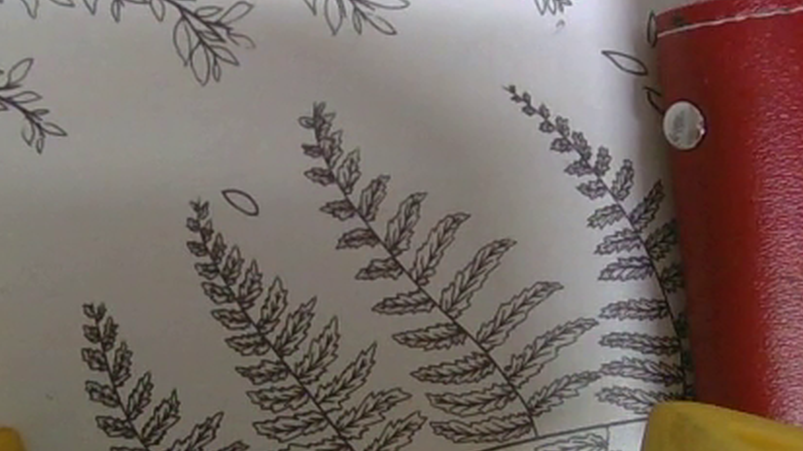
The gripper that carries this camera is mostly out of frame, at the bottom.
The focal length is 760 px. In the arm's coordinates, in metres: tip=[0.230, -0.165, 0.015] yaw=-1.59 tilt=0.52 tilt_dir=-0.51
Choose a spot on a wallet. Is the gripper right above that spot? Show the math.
Wallet: at (794, 86)
Where the gripper would land: (314, 423)
Error right in the image ≈ 0.062 m
Error up in the image ≈ 0.043 m
Image right, in the arm's axes = (cos(yaw), sin(yaw)) = (cos(-1.59), sin(-1.59)) = (-0.019, -1.000)
Image up, in the arm's axes = (-sin(yaw), cos(yaw)) = (1.000, -0.019)
Move = error right × image right + error up × image up = 0.062 × (-0.019, -1.000) + 0.043 × (1.000, -0.019) = (0.042, -0.063) m
Target = tip + move = (0.230, -0.165) + (0.042, -0.063) = (0.272, -0.228) m
Distance to move = √(0.042² + (-0.063)²) = 0.076 m
Lined up (within 0.02 m)? 0.076 ≥ 0.02, so no
